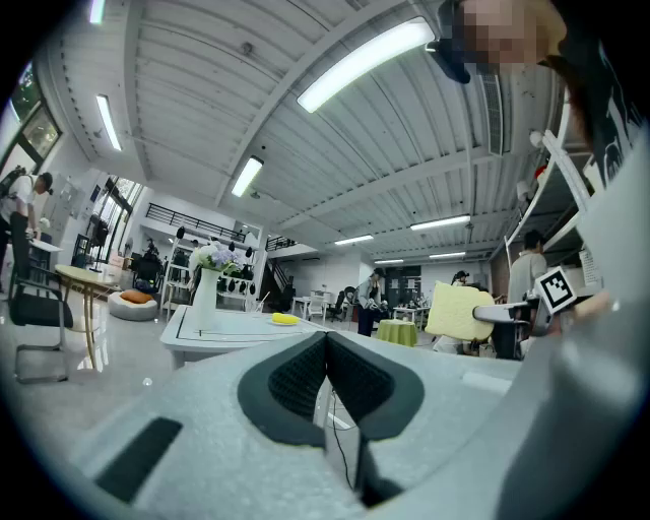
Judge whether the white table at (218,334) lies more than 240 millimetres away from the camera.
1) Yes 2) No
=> 1) Yes
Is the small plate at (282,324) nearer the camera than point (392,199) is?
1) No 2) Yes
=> 2) Yes
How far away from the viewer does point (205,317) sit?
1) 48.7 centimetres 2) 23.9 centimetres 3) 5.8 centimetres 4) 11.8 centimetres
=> 1) 48.7 centimetres
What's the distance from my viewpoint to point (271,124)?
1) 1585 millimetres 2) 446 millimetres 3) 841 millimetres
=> 1) 1585 millimetres
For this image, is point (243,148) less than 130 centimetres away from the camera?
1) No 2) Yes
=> 1) No
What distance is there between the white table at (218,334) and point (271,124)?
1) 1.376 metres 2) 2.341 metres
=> 2) 2.341 metres
